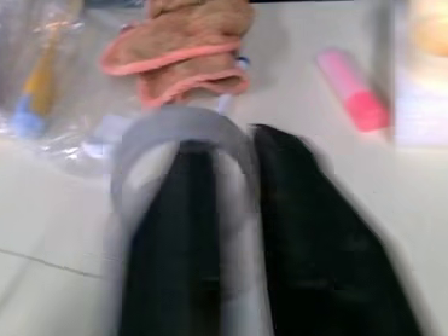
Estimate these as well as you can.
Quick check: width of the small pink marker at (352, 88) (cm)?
Maybe 2.6 cm.

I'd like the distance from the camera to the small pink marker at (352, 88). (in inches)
Its depth is about 16.5 in.

